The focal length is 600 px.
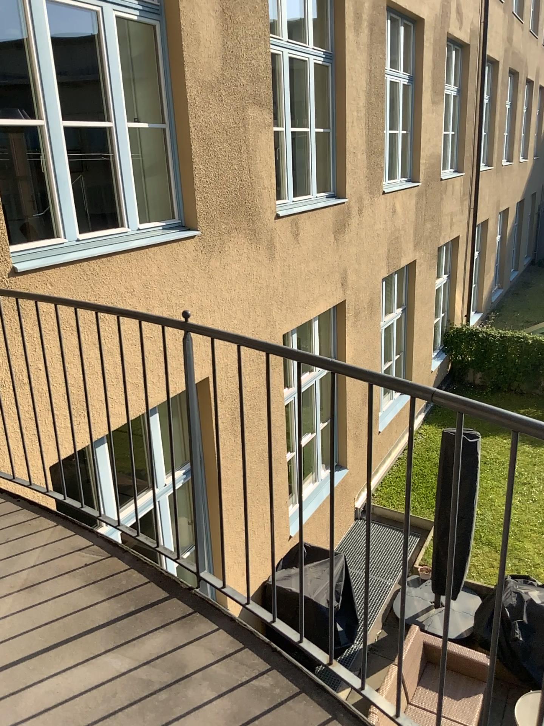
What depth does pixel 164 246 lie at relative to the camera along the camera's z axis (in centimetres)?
464

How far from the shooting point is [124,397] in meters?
4.08

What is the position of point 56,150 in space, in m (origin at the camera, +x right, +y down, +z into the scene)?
(-1.40, -1.37, 3.91)

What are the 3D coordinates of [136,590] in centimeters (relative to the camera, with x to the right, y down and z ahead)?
(-52, 86, 227)

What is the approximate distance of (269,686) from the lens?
5.98 ft

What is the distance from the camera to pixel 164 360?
3539 mm

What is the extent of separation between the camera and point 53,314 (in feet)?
12.4

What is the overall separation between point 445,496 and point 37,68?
12.1 ft

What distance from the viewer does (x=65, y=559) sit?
96.8 inches

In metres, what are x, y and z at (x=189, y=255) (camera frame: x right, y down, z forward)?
(-0.65, -0.82, 4.71)

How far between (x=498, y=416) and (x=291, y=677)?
1.13 meters

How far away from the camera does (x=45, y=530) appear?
2.66m

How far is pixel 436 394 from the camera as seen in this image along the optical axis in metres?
1.31

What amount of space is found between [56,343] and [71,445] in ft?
2.33

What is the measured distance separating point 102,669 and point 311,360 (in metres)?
1.22

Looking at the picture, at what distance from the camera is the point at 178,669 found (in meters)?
1.90

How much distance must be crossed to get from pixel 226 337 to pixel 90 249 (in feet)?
9.02
